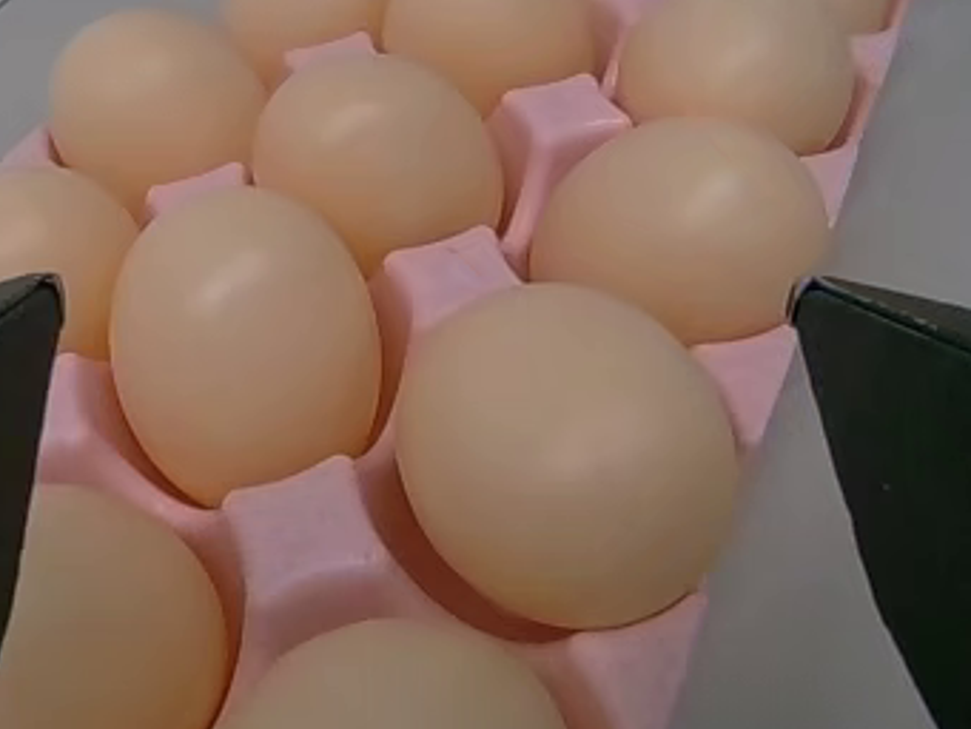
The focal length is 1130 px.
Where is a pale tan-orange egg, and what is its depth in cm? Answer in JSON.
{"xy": [243, 334], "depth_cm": 14.6}
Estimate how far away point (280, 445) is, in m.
0.145
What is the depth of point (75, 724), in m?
0.117
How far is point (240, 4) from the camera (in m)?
0.224
